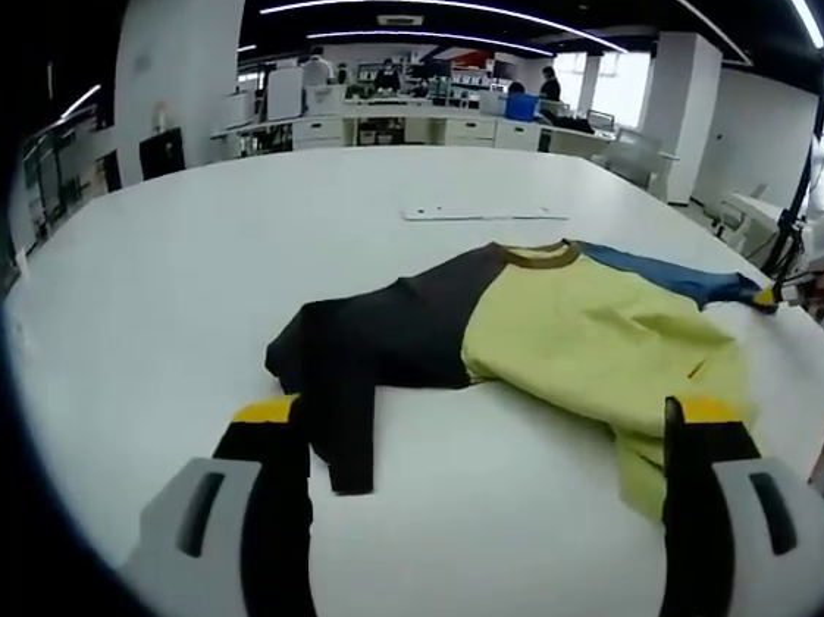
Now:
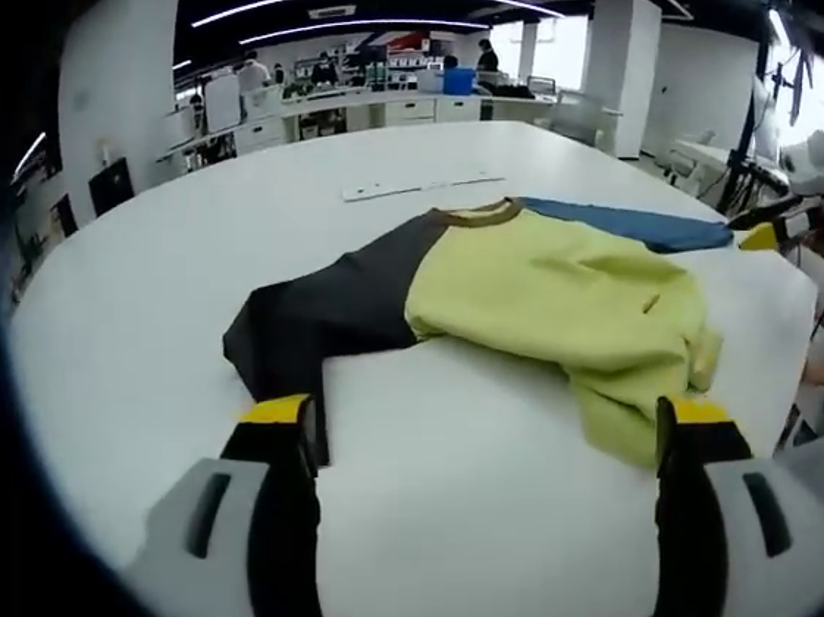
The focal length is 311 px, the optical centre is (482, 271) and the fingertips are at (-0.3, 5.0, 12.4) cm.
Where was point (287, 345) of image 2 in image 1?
[340, 368]
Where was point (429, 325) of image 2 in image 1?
[484, 367]
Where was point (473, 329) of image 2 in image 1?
[526, 378]
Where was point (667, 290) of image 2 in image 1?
[713, 356]
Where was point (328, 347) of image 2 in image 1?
[382, 376]
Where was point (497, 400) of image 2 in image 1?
[543, 453]
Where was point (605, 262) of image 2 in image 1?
[657, 320]
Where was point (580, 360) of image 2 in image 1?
[628, 422]
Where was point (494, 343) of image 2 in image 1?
[546, 395]
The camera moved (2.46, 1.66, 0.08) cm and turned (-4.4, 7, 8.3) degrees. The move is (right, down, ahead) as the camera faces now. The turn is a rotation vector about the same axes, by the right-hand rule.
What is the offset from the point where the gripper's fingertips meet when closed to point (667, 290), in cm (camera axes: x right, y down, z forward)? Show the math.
Same point in image 1: (713, 356)
Lens distortion: too large to triangulate
Depth by eye: about 27.8 cm
Right of the camera: about 19.0 cm
Down from the camera: about 1.9 cm
From the fingertips = (right, down, depth) - fingertips = (19.0, 1.9, 27.8) - (-0.3, 5.0, 12.4) = (19.3, -3.1, 15.4) cm
Between the fingers? no
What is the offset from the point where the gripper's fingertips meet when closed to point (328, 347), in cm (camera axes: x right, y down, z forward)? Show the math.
Same point in image 1: (382, 376)
Lens distortion: too large to triangulate
Depth by eye: about 21.3 cm
Right of the camera: about -11.8 cm
Down from the camera: about 5.8 cm
From the fingertips = (right, down, depth) - fingertips = (-11.8, 5.8, 21.3) - (-0.3, 5.0, 12.4) = (-11.5, 0.8, 8.9) cm
Between the fingers? no
